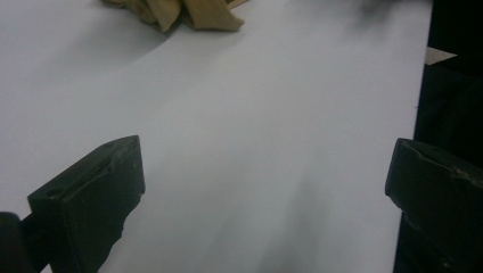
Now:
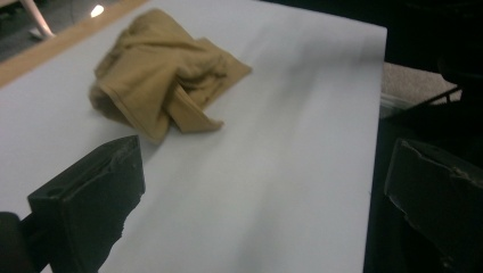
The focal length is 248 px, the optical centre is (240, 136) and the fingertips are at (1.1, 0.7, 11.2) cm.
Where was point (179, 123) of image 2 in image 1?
[193, 15]
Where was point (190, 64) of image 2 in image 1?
out of view
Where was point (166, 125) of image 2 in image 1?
[177, 14]
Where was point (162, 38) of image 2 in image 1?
out of view
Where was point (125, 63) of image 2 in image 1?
out of view
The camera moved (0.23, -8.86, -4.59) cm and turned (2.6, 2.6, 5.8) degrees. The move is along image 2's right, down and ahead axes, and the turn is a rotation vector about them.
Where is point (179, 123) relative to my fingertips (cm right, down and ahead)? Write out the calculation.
Same point in image 1: (193, 15)
Lens distortion: small
Corrected for the turn = (193, 15) rotated by (-2.6, -2.6, -5.8) degrees = (171, 33)
Parallax in y = 33 - 123 = -90 px
Pixels from centre = 33 - 136 = -103 px
Depth = (focal length * move down - pixels from centre * move ahead) / parallax = (248 * (-8.86) - (-103) * (-4.59)) / (-90) = (-2197.28 - 472.77) / (-90) = -2670.05 / (-90) = 29.7 cm
Right of the camera = (x - centre x) * depth / focal length = (179 - 240) * 29.7 / 248 = -7.3 cm
Down from the camera = (y - centre y) * depth / focal length = (123 - 136) * 29.7 / 248 = -1.6 cm
Offset = (right, down, depth) - fingertips = (-7.3, -1.6, 29.7) - (1.1, 0.7, 11.2) = (-8.4, -2.3, 18.5) cm
Between the fingers? no
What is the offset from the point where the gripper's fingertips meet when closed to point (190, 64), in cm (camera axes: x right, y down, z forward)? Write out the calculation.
Same point in image 1: out of view, so can't triangulate
Estimated depth: about 28.7 cm
Right of the camera = (x - centre x) * depth / focal length = (190 - 240) * 28.7 / 248 = -5.8 cm
Down from the camera = (y - centre y) * depth / focal length = (64 - 136) * 28.7 / 248 = -8.3 cm
Offset = (right, down, depth) - fingertips = (-5.8, -8.3, 28.7) - (1.1, 0.7, 11.2) = (-6.9, -9.0, 17.5) cm
Between the fingers? no
